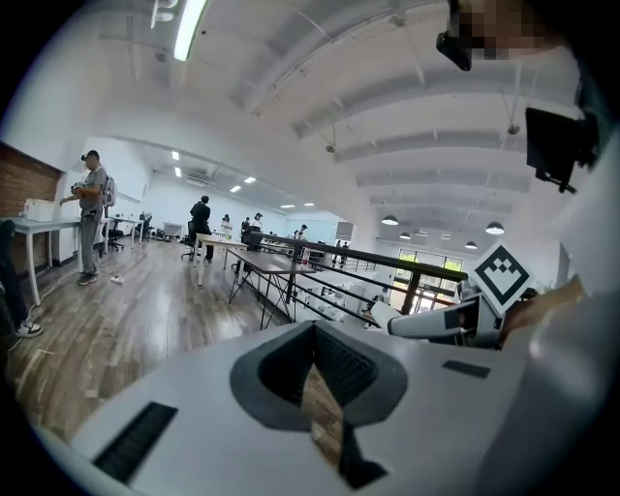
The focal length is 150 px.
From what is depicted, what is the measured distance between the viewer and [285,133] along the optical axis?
2912 mm

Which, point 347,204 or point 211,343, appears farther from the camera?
point 347,204

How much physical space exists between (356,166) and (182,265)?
5558 millimetres

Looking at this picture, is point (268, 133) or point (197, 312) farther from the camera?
point (268, 133)

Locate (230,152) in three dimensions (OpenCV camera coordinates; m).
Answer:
(-1.482, -1.793, 2.235)

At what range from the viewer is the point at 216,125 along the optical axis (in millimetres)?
1905

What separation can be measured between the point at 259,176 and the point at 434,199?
227.43 inches

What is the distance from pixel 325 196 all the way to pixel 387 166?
2.149 m

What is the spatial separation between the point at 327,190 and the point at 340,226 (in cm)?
181.7

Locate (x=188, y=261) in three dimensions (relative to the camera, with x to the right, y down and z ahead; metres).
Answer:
(-3.000, 0.314, 2.999)

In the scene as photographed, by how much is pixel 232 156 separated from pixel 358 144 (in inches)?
121.44

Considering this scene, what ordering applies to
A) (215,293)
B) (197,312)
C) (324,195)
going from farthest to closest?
(324,195)
(215,293)
(197,312)

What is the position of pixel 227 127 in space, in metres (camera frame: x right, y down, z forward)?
(-1.543, -2.274, 2.044)

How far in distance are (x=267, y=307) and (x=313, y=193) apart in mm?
3194

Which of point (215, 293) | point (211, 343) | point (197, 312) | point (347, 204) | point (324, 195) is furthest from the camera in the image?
point (347, 204)

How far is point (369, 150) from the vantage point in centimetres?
328.9

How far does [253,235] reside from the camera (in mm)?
2884

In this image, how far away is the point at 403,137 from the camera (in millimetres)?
2532

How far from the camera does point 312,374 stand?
0.929 meters

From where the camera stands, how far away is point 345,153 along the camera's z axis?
3.768 meters

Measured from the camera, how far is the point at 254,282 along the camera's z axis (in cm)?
265.7

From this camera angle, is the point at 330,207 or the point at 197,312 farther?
the point at 330,207

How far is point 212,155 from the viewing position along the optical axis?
203.1cm

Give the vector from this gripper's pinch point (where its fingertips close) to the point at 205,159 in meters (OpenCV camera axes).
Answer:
(-1.842, -1.633, 1.910)

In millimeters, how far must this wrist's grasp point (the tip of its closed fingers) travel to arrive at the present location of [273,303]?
2028

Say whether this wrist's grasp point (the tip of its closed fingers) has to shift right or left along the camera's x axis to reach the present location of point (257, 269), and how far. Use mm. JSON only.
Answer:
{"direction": "left", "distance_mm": 421}

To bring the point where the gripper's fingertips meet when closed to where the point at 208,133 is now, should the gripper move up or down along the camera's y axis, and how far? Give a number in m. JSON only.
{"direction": "up", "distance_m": 2.095}
